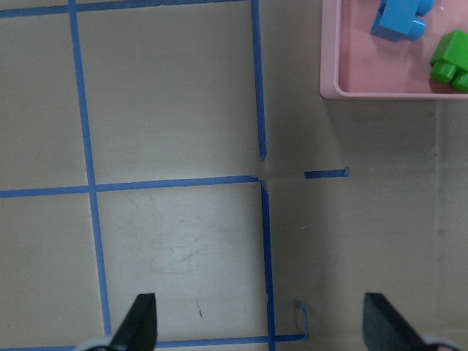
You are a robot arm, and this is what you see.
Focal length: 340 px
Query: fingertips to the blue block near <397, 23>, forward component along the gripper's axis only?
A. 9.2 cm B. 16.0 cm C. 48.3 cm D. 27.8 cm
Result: D
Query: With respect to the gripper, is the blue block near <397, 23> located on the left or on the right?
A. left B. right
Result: B
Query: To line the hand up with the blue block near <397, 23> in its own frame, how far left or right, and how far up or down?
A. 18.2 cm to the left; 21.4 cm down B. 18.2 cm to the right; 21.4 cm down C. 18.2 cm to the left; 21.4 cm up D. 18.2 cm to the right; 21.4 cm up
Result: D
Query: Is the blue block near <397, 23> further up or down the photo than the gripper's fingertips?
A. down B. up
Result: B
